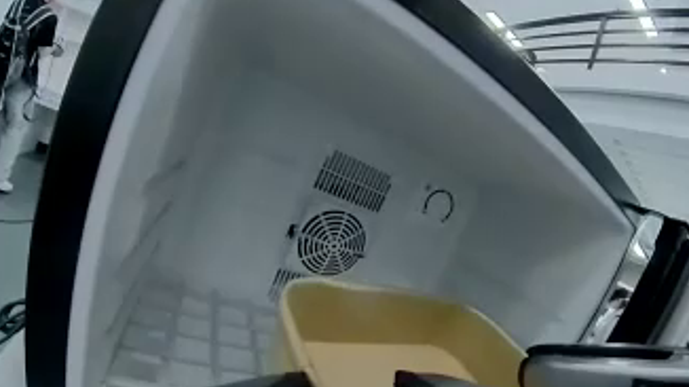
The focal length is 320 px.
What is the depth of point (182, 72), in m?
0.12
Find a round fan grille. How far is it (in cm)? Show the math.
Position in the image: (330, 244)
Opposite edges: (299, 243), (364, 243)
Apparent size = 364 - 299 = 65 px
Physical size ≈ 7.6 cm
Distance = focal length · physical size / apparent size = 320 · 7.6 / 65 = 37.4 cm
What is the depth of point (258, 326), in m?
0.30
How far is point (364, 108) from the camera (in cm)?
31.0
